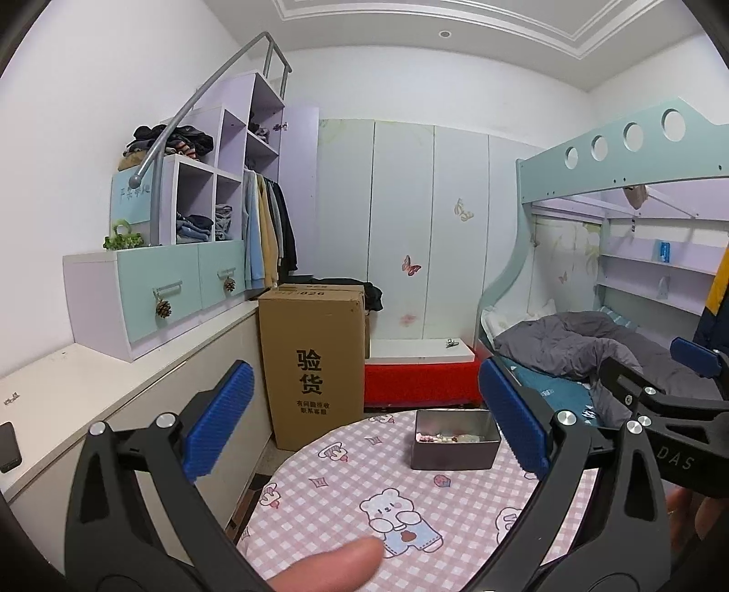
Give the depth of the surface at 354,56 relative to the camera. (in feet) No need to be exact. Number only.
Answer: 5
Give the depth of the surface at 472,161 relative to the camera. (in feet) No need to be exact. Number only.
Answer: 5
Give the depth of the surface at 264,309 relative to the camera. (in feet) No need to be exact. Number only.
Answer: 4
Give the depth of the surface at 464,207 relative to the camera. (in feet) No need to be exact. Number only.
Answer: 6
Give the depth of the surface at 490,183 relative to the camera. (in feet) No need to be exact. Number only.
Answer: 6
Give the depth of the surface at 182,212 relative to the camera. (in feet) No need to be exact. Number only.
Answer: 3
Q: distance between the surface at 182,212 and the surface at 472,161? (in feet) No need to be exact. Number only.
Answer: 6
